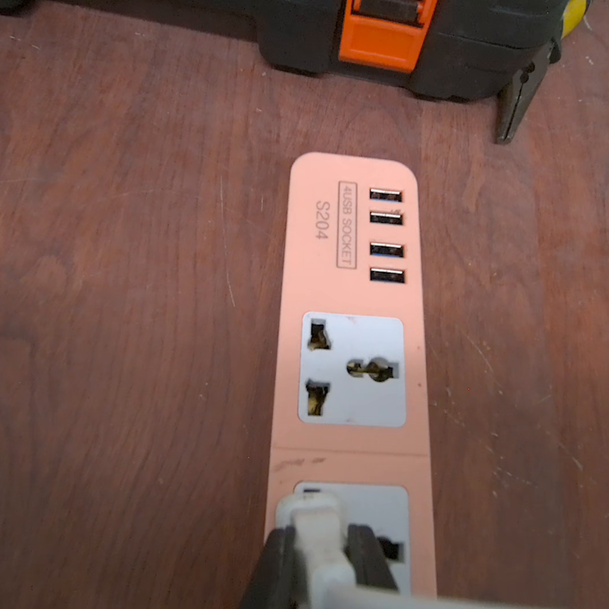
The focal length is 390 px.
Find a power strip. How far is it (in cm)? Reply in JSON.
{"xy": [351, 416], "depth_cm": 14.8}
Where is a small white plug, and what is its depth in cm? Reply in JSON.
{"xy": [313, 512], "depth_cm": 9.7}
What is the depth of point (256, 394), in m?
0.15
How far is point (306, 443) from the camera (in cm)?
14.3
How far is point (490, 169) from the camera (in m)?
0.20
